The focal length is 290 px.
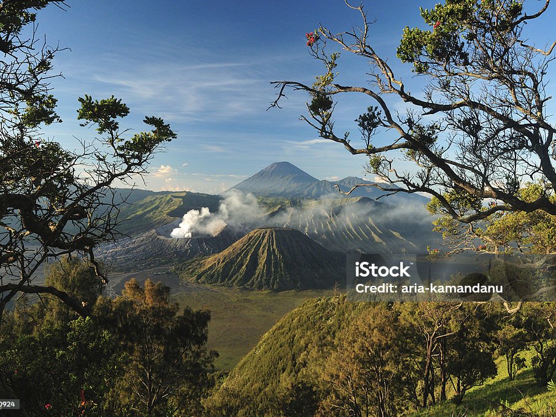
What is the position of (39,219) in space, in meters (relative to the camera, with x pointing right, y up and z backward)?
(-3.21, -0.15, -3.97)

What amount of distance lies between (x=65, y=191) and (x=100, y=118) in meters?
5.53

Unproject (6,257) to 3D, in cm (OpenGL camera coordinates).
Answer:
(-344, -62, -375)

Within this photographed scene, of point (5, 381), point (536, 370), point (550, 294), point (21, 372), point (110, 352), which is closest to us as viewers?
point (5, 381)

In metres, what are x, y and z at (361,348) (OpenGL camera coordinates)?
(5.47, -9.13, -18.63)

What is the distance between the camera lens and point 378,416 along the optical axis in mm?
20429

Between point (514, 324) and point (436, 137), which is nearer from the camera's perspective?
point (436, 137)

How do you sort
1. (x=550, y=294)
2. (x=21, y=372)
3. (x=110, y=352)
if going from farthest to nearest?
(x=550, y=294), (x=110, y=352), (x=21, y=372)

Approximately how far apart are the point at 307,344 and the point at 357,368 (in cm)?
3472

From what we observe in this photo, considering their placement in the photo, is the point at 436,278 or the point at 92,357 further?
the point at 436,278

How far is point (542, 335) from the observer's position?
57.9ft

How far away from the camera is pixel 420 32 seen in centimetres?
661

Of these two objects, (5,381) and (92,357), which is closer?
(5,381)

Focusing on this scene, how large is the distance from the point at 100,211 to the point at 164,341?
1506 centimetres

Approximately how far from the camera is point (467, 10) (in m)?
6.05

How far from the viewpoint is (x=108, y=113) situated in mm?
8459

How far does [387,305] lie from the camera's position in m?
28.8

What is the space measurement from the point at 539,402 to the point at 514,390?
1872 centimetres

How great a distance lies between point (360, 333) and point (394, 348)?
272 cm

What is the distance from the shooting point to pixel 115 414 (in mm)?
7733

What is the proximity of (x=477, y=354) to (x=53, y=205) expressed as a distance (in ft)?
77.7

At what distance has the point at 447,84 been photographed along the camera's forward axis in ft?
21.4

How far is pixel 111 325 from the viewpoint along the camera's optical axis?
14.7m
